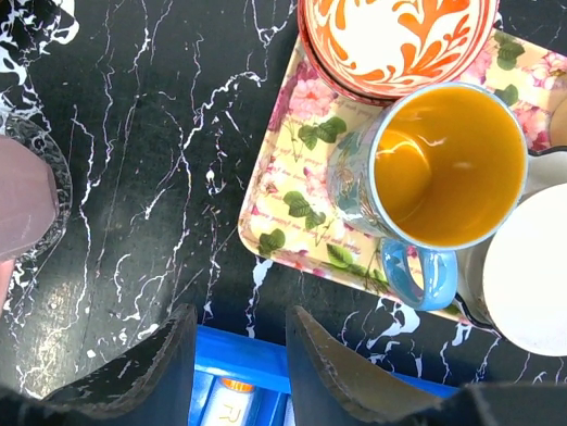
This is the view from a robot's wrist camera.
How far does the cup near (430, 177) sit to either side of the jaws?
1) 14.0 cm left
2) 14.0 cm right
2) 14.0 cm right
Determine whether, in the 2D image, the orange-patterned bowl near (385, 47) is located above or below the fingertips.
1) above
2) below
1) above
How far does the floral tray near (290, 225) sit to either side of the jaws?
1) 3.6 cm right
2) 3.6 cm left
1) 3.6 cm right
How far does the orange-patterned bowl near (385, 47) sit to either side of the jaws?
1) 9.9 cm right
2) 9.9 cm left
1) 9.9 cm right
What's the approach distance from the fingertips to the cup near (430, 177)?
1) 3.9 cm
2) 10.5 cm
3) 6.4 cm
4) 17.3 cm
4) 17.3 cm
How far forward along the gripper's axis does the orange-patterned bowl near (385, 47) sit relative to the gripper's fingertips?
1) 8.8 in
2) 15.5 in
1) 8.8 in
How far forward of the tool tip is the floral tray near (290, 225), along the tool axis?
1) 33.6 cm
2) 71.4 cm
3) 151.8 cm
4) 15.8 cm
4) 15.8 cm
